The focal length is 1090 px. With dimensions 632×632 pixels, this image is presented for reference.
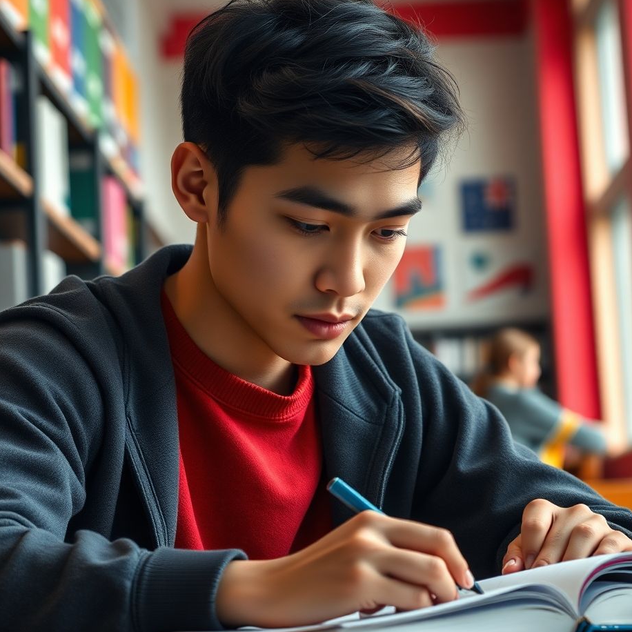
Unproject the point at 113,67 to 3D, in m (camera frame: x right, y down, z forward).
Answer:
(-0.80, -0.97, 4.29)

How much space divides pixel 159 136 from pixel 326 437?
6.03 metres

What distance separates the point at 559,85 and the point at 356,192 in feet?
20.5

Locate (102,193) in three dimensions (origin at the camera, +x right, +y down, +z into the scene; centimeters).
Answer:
(-66, -38, 338)

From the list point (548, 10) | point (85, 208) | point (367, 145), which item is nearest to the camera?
point (367, 145)

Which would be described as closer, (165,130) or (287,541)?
(287,541)

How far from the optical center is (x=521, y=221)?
288 inches

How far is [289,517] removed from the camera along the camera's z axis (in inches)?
48.8

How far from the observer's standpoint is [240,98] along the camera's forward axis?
1.16 metres

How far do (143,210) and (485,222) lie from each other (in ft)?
11.8

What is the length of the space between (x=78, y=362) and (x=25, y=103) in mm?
1621

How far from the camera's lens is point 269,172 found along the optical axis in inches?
43.5

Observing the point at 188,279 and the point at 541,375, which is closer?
the point at 188,279

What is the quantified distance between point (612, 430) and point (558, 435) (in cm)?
147

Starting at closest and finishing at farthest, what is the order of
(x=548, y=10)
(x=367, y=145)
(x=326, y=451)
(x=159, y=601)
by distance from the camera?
(x=159, y=601)
(x=367, y=145)
(x=326, y=451)
(x=548, y=10)

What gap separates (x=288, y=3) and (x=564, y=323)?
5757 millimetres

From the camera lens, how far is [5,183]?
2.45 m

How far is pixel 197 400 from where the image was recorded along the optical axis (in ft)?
4.11

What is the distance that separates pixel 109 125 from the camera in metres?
4.20

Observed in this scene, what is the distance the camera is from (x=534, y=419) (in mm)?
5075

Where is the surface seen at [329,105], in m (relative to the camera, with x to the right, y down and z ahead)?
(0.01, -0.21, 1.08)

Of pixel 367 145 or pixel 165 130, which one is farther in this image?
pixel 165 130

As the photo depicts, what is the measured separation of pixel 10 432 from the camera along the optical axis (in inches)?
37.8
